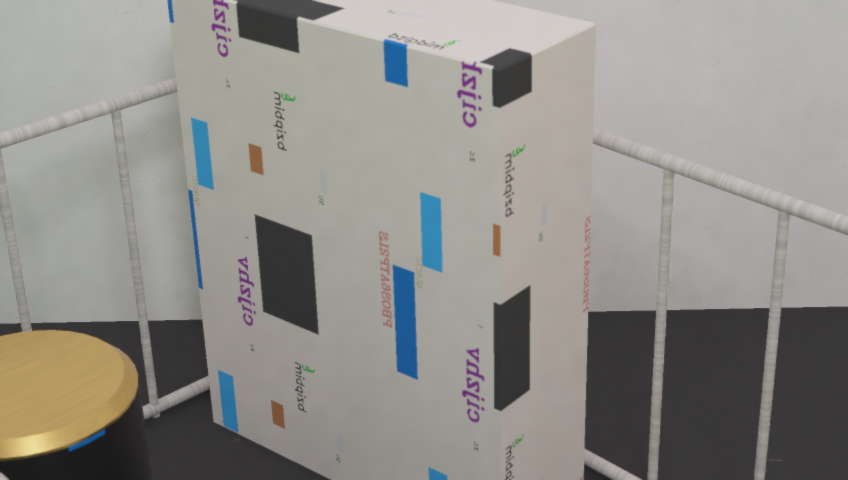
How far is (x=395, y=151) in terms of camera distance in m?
0.513

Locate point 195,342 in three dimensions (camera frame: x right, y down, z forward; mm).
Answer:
(-111, 50, 713)

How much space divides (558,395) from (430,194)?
102 mm

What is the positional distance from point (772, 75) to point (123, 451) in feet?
1.163

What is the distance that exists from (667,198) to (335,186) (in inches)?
4.75

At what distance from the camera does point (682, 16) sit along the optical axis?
660 millimetres

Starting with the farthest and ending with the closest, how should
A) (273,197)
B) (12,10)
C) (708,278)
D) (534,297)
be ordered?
(708,278) > (12,10) > (273,197) > (534,297)

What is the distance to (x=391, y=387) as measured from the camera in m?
0.563

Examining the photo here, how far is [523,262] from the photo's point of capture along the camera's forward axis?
20.17 inches

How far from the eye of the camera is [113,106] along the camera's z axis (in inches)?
23.08

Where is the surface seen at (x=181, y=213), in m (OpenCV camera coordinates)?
(-0.116, -0.013, 0.706)

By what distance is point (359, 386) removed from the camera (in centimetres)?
57.5

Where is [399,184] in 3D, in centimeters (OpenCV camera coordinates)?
(-0.9, -2.0, 51.8)

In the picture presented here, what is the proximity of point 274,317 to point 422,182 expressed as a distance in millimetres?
115

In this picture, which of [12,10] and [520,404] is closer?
[520,404]

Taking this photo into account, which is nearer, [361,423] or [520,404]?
[520,404]

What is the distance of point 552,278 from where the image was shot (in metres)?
0.531

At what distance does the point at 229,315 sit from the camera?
613 mm

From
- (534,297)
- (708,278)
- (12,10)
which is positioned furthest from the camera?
(708,278)

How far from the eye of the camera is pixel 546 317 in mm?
535

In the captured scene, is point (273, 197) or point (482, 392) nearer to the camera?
point (482, 392)

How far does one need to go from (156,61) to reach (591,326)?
0.796 ft

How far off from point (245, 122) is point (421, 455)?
14.4cm
